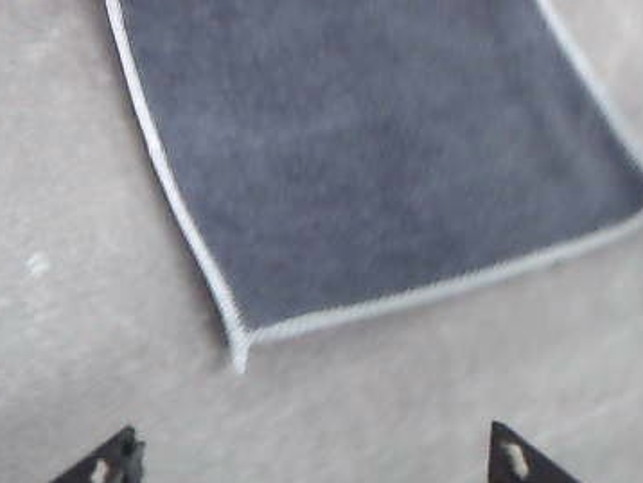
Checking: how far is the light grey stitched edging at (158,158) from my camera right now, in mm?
361mm
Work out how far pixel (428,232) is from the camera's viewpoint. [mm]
379mm
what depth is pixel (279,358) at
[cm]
33cm
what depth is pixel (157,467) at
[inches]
12in
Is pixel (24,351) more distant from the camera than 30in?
No
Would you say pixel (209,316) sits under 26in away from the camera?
Yes
